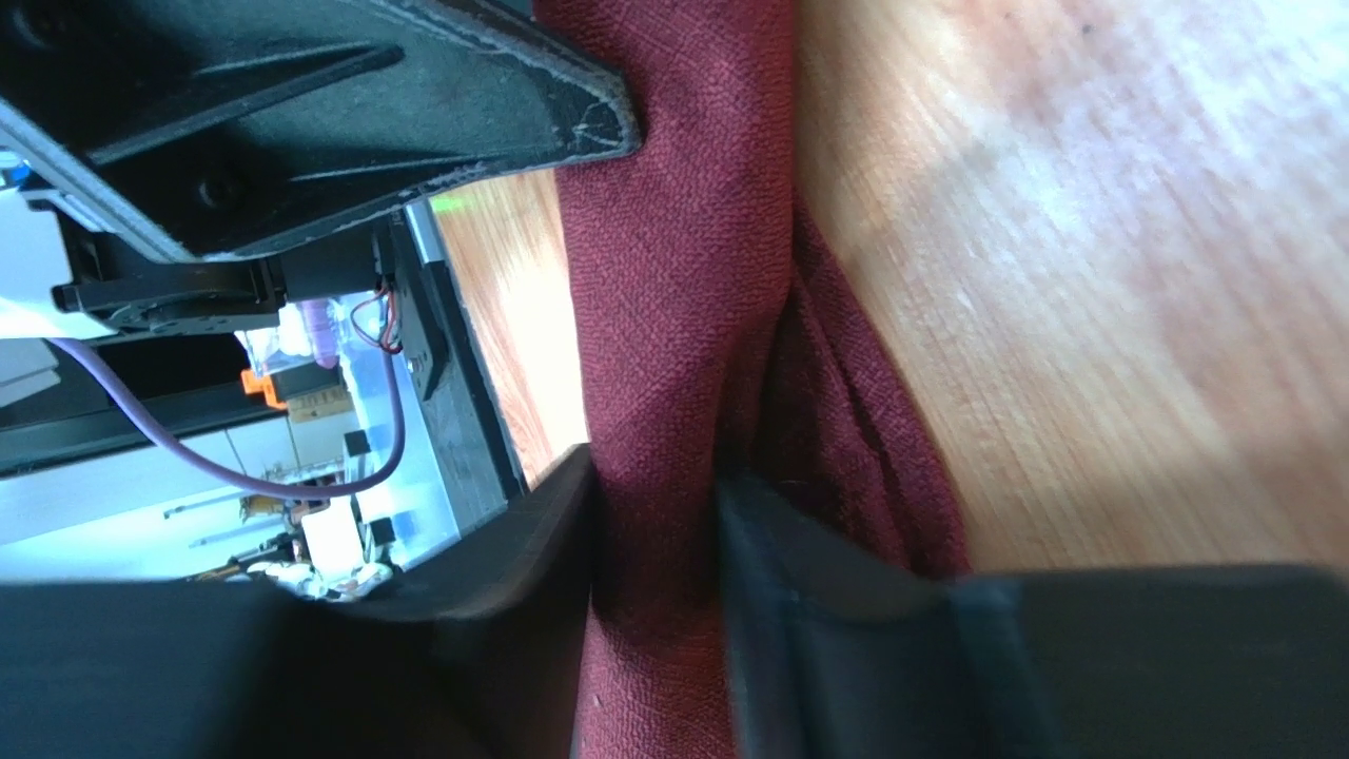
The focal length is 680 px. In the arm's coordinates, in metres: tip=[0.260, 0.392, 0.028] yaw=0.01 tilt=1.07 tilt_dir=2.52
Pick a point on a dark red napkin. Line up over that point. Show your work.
Dark red napkin: pixel (732, 354)
Going straight down, the gripper lands at: (720, 438)
Offset right in the picture ≈ 0.026 m
Offset up in the picture ≈ 0.031 m
Picture right, in the arm's axes = (cos(yaw), sin(yaw)) = (cos(0.01), sin(0.01)) = (1.000, 0.010)
Picture up, in the arm's axes = (-sin(yaw), cos(yaw)) = (-0.010, 1.000)
Move = offset right × picture right + offset up × picture up = 0.026 × (1.000, 0.010) + 0.031 × (-0.010, 1.000) = (0.026, 0.031) m
Goal = tip + move = (0.260, 0.392) + (0.026, 0.031) = (0.286, 0.423) m
Distance to move = √(0.026² + 0.031²) = 0.040 m
Already lined up (within 0.02 m)? 0.040 ≥ 0.02, so no
